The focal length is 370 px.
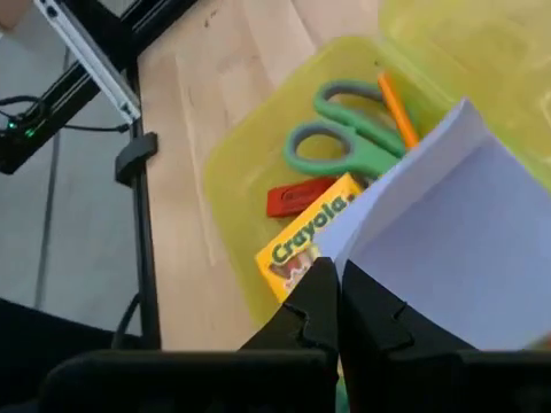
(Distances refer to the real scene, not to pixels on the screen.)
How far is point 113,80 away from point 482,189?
38.4 cm

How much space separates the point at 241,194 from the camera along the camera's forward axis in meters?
0.272

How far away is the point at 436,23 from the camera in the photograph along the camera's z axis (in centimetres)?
23.1

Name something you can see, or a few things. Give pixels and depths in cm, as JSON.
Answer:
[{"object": "yellow-green cardboard crayon box", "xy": [304, 247], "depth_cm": 19.3}, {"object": "thin orange pencil", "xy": [396, 109], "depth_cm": 19.6}, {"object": "green-handled scissors", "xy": [344, 126], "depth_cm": 21.8}, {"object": "small red eraser-like block", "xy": [299, 199], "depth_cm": 23.1}]

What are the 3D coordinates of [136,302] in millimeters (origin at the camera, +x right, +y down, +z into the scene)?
(-109, 75, 299)

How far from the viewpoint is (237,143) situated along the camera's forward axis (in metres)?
0.252

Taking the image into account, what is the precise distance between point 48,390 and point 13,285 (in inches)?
94.28

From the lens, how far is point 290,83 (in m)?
0.234

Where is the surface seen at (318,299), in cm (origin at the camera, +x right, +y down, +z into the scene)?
(0.9, 1.9, 7.7)

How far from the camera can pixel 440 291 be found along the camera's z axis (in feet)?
0.435

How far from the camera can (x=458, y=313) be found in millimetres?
132

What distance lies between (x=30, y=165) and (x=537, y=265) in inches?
113.04

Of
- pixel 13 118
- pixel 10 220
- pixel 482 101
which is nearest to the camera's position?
pixel 482 101

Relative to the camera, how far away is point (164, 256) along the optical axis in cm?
30.1

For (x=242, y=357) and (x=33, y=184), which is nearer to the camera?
(x=242, y=357)

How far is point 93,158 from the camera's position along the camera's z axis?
1.999 metres

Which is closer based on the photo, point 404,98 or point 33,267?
point 404,98

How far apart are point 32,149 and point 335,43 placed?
476 millimetres
